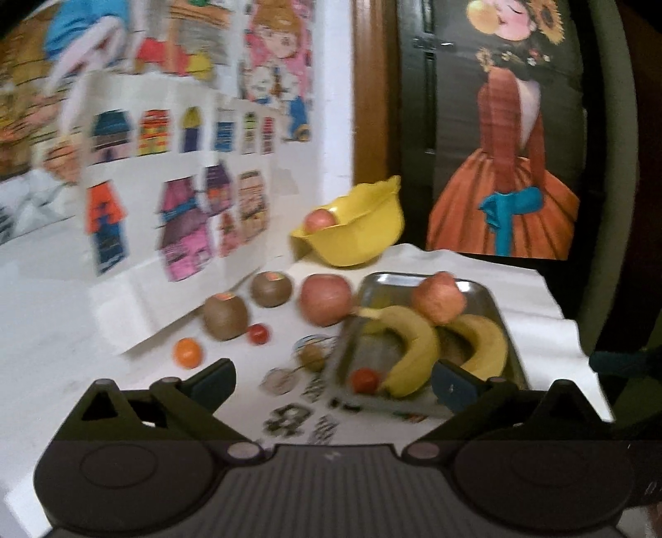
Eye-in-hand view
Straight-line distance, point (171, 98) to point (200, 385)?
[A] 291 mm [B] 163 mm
[A] 291 mm
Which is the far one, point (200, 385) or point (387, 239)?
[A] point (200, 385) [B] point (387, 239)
[B] point (387, 239)
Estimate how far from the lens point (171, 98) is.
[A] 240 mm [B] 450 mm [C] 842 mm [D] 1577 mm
[A] 240 mm
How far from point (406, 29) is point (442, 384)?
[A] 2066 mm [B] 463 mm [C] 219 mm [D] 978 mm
[D] 978 mm
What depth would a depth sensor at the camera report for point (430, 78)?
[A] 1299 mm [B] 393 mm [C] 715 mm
[C] 715 mm
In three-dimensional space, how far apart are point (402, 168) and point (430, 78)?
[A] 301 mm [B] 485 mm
[A] 301 mm
